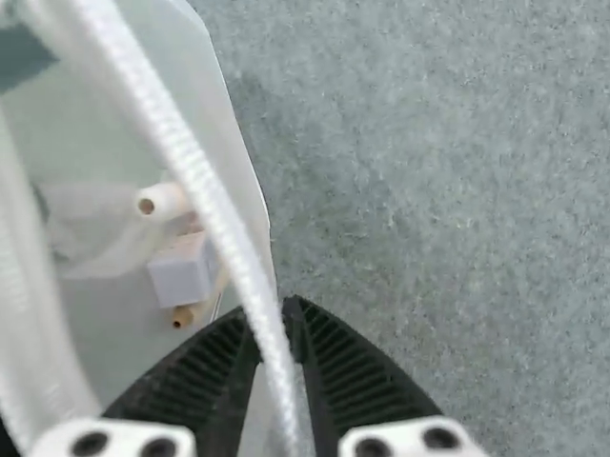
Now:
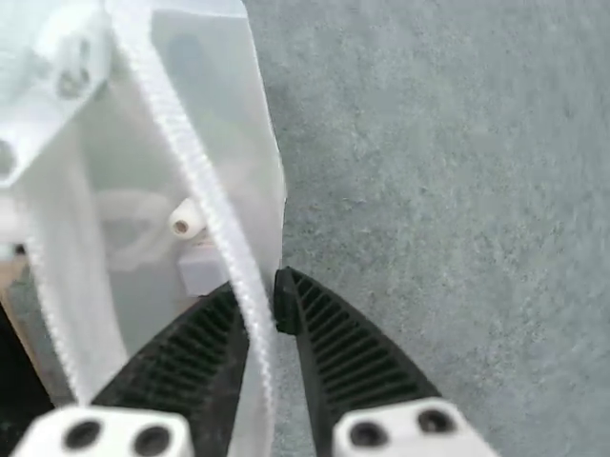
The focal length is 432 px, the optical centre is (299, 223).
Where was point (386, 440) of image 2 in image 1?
on the gripper
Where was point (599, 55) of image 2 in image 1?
out of view
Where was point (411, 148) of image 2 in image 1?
[417, 162]
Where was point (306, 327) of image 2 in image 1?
on the gripper
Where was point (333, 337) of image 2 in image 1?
on the gripper
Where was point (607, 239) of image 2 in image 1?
out of view
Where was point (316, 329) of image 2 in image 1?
on the gripper
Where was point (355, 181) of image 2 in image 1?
[352, 202]
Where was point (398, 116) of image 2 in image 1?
[404, 126]
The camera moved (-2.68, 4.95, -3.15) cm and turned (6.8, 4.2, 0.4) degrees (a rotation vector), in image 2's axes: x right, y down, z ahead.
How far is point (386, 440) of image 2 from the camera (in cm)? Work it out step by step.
Match in image 1: it moves with the camera, so can't triangulate
Depth ≈ 7.5 cm
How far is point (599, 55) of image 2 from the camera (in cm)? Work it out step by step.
Match in image 1: out of view, so can't triangulate
Depth ≈ 35.1 cm
